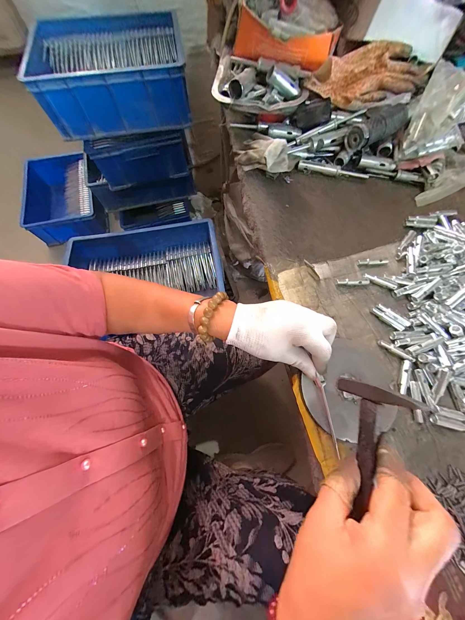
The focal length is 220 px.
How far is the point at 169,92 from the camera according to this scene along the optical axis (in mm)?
636

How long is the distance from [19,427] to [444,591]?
44.9 centimetres

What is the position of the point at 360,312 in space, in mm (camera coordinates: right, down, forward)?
(198, 4, 336)

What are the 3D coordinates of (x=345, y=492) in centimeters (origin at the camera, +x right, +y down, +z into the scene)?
(9.8, 15.8, 18.7)

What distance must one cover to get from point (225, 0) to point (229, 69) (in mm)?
145

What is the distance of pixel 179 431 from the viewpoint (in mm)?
378

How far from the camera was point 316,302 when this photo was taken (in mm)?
337

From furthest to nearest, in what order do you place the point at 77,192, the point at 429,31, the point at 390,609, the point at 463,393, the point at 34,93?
the point at 77,192 > the point at 34,93 > the point at 429,31 > the point at 463,393 > the point at 390,609

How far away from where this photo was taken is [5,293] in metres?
0.194

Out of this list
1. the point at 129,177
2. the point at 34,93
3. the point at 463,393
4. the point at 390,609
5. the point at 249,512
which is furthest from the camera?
the point at 129,177

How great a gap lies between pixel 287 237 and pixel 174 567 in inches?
21.86

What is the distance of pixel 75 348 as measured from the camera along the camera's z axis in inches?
10.21

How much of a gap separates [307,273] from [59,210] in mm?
1276

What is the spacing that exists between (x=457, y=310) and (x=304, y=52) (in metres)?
0.505

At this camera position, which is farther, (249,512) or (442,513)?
(249,512)

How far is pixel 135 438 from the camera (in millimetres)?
266

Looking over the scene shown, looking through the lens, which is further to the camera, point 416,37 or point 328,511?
point 416,37

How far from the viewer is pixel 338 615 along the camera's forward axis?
145mm

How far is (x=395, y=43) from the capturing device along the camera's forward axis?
1.265 ft

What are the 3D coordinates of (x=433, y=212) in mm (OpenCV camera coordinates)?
(377, -184, 406)

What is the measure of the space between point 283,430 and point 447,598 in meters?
0.570

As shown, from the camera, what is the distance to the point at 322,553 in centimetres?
16.4
